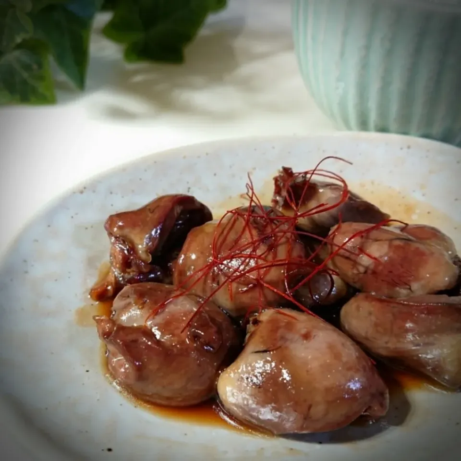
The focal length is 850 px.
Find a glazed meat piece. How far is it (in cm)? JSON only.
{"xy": [301, 377], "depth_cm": 20.3}
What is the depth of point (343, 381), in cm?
20.2
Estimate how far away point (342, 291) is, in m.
0.238
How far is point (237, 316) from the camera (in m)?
0.235
